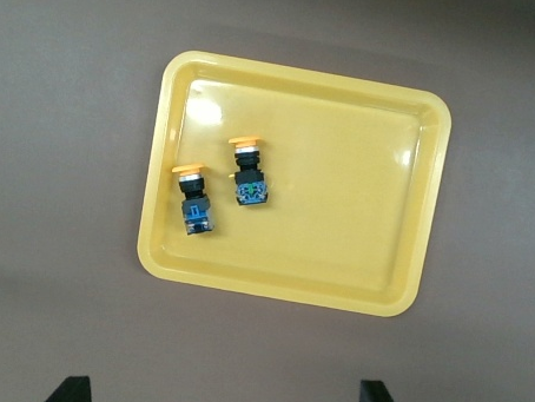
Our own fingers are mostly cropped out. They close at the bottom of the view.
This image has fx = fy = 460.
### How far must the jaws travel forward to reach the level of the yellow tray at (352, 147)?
40 cm.

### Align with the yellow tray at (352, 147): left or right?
Right.

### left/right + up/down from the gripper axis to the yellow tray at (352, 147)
Right by 13 cm, up by 11 cm.

